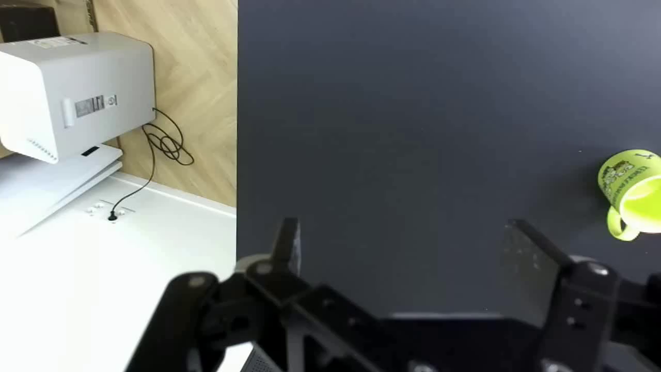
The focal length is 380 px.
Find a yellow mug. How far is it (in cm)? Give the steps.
Pixel: (627, 188)
Endpoints: (629, 150), (629, 241)
Size in the image = 241 - 150 = 91 px
Actual size ≈ 13.5 cm
Distance = focal length × actual size / size in the image = 380 × 13.5 / 91 = 56.4 cm
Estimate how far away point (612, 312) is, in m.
0.090
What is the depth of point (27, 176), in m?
1.673
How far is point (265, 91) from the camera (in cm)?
69.5
